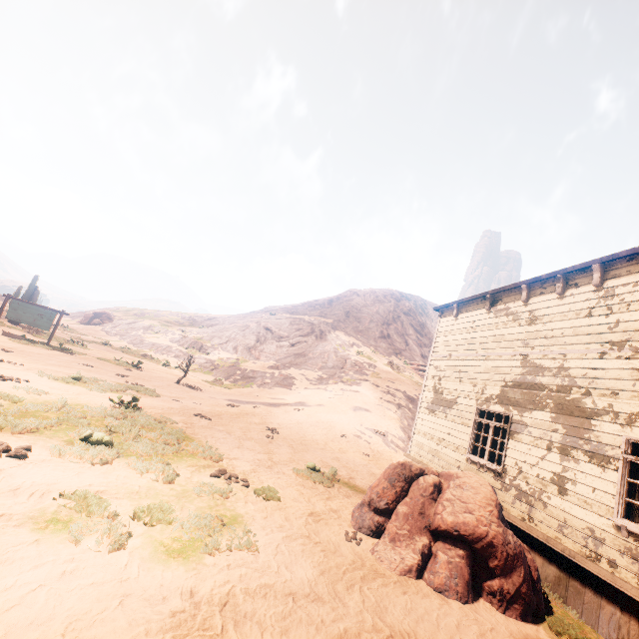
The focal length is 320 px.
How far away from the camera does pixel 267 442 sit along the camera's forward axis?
12.0 metres

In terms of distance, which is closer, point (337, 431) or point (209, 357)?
point (337, 431)

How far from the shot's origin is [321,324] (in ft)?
137

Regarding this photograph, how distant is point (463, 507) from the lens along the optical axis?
238 inches

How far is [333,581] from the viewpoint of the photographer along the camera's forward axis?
4695mm

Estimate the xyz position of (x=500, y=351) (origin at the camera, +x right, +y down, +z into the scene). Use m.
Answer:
(5.43, 0.97, 9.58)

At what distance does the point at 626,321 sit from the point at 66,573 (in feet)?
32.4

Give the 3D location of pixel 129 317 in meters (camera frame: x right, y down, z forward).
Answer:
(-31.29, -0.41, 52.56)

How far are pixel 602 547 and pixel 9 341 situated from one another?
76.9ft

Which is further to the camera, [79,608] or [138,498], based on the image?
[138,498]

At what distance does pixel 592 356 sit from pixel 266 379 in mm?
24341

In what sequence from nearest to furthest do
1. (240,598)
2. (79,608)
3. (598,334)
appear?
(79,608) < (240,598) < (598,334)

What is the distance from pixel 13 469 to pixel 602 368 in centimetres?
1098

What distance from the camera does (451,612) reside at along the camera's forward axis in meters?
4.83

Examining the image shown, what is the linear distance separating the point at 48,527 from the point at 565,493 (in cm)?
891

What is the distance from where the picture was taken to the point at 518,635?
476 cm

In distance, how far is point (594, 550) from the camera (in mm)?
5793

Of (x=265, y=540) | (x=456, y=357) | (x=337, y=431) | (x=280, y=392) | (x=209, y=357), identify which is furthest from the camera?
(x=209, y=357)

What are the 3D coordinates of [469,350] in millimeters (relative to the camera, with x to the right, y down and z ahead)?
(5173, 1083, 11000)

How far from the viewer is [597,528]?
5.87 meters

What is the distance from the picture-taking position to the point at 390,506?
670 centimetres

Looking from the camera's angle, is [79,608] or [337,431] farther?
[337,431]

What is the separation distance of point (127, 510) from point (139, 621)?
211 centimetres
